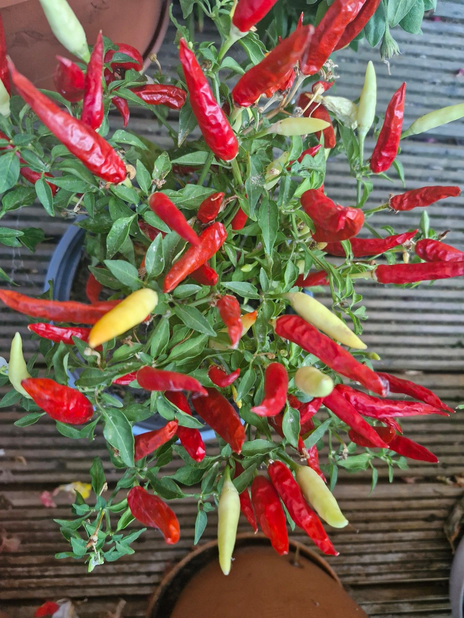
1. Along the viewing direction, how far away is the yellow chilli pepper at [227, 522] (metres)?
0.257 m.
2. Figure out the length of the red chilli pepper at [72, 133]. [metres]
0.059 m.
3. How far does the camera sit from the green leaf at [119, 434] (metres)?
0.242 m.
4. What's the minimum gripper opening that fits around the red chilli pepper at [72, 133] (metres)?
0.011 m.
